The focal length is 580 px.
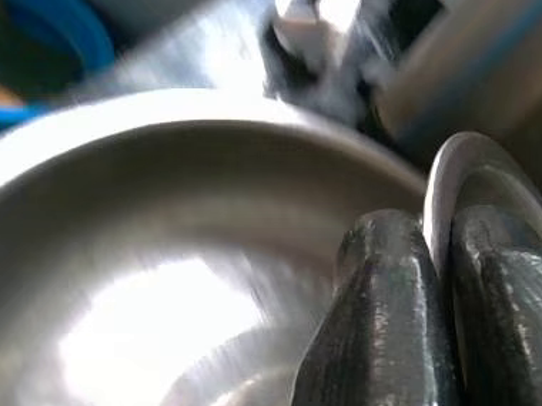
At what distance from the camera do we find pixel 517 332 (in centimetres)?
5.9

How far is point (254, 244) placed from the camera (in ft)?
0.54

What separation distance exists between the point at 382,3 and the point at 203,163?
201 millimetres

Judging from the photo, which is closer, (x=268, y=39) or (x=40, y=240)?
(x=40, y=240)

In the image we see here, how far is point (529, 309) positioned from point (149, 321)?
0.10 m

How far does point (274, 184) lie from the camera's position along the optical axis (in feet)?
0.54

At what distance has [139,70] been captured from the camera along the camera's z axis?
0.20 m

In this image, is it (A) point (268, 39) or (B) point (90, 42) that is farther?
(B) point (90, 42)

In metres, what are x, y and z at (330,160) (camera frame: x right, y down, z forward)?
(0.018, -0.013, 0.171)

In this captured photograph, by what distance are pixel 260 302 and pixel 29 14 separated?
1.242 ft

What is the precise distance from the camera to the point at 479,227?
77mm

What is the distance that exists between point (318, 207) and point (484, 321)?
0.11 meters

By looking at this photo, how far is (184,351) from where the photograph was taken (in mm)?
142

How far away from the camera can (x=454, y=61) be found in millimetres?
208

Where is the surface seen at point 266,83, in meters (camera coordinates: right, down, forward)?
(-0.002, -0.048, 0.230)

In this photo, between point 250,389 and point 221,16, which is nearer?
point 250,389

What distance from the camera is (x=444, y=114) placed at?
21.4cm

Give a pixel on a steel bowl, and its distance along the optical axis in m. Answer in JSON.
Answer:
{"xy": [100, 346], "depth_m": 0.132}
